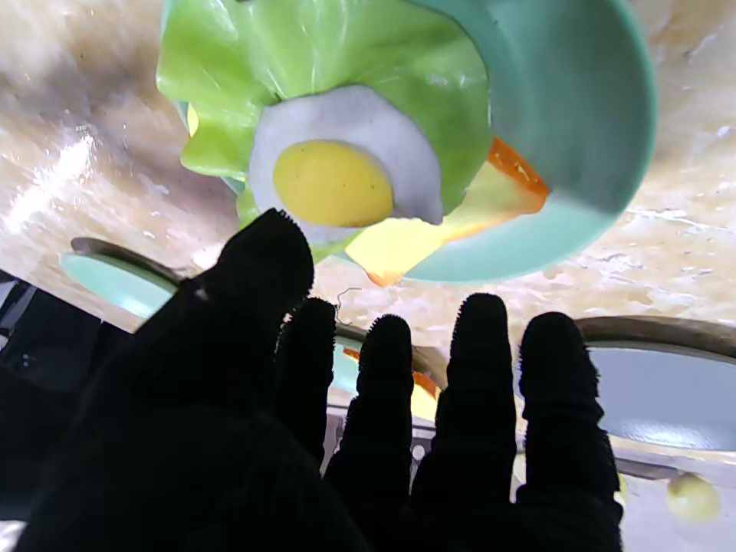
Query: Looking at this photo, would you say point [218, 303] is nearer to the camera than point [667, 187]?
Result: yep
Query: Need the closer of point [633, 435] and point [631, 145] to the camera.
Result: point [631, 145]
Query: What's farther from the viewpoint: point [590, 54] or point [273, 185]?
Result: point [273, 185]
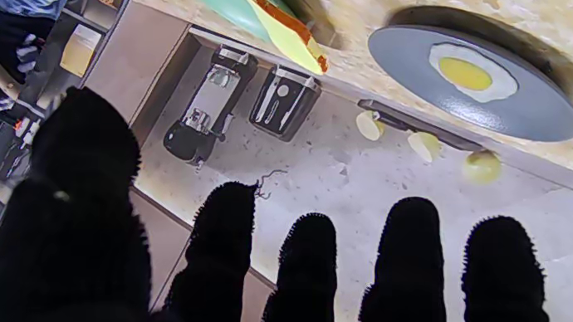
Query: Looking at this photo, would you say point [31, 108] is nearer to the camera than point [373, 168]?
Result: nope
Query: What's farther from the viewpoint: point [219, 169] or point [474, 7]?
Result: point [219, 169]
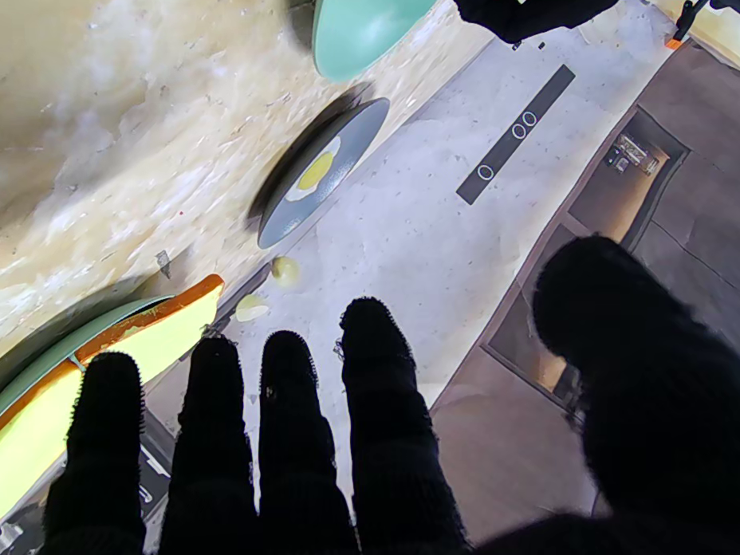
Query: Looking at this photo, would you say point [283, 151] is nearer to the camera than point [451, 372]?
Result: yep
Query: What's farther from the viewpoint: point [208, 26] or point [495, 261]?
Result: point [495, 261]
